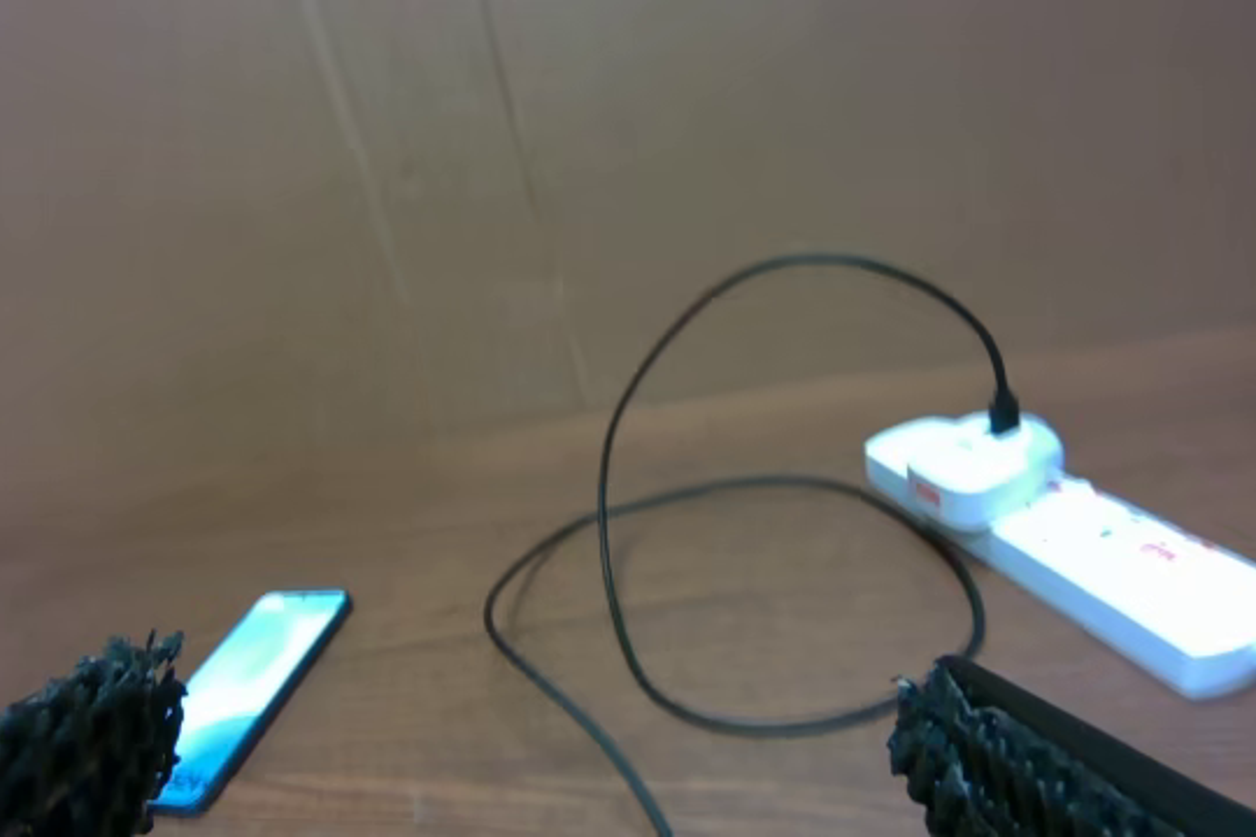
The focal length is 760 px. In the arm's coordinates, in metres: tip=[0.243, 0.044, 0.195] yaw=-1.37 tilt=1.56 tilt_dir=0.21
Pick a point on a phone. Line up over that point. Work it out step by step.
Phone: at (240, 687)
Where the gripper would land: below the picture
Offset right in the picture ≈ -0.242 m
Offset up in the picture ≈ 0.252 m
Picture right, in the arm's axes = (cos(yaw), sin(yaw)) = (cos(-1.37), sin(-1.37)) = (0.199, -0.980)
Picture up, in the arm's axes = (-sin(yaw), cos(yaw)) = (0.980, 0.199)
Move = offset right × picture right + offset up × picture up = -0.242 × (0.199, -0.980) + 0.252 × (0.980, 0.199) = (0.199, 0.287) m
New position = tip + move = (0.243, 0.044) + (0.199, 0.287) = (0.442, 0.331) m
Distance to move = √(0.199² + 0.287²) = 0.349 m
Lined up before moving (within 0.02 m)? 0.349 ≥ 0.02, so no
